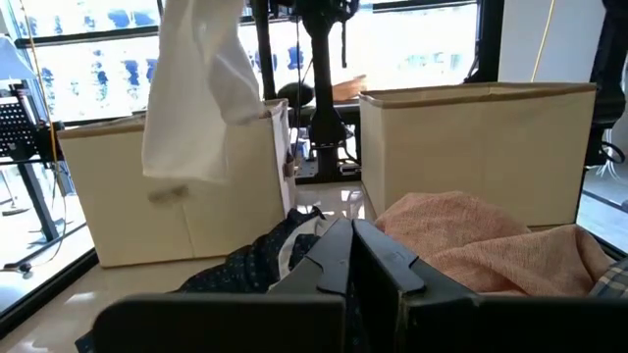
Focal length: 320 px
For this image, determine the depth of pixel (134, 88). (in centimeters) 308.0 cm
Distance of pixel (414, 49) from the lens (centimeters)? 292.3 cm
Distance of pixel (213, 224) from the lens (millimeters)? 471 mm
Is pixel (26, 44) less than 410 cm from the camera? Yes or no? Yes
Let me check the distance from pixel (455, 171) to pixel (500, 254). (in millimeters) 209 mm
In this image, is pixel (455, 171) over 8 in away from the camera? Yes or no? Yes
